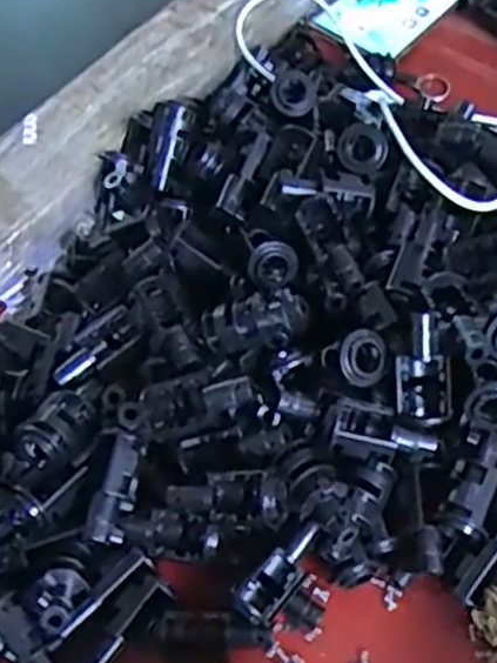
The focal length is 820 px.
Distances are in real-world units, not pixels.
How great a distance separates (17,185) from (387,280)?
235 millimetres

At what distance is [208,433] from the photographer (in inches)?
15.23

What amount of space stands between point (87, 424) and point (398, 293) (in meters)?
0.169

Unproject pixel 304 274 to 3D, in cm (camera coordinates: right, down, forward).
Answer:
(3.0, -3.0, 43.8)

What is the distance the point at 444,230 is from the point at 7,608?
285 millimetres

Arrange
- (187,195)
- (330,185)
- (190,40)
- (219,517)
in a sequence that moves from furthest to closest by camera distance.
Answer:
(190,40) → (187,195) → (330,185) → (219,517)

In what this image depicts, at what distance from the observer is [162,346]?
40.8 centimetres

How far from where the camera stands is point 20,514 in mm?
388

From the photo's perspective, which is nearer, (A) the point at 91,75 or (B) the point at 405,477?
(B) the point at 405,477

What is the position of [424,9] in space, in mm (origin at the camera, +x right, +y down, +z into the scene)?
(134, -244, 623)

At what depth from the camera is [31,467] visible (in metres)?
0.401

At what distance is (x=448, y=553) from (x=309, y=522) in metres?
0.071

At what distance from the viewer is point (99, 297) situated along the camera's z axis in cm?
45.4

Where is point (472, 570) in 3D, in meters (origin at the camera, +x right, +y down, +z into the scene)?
(0.106, 0.113, 0.380)

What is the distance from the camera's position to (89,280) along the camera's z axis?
17.81 inches

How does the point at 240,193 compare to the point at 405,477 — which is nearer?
the point at 405,477

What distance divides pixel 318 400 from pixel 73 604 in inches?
5.73

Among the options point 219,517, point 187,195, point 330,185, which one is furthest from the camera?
point 187,195

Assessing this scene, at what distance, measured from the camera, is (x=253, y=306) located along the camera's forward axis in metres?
0.403

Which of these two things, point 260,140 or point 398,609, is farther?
point 260,140

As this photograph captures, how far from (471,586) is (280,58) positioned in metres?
0.392

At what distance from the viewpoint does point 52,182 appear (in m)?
0.511

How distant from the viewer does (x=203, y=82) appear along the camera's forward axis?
55.8 centimetres
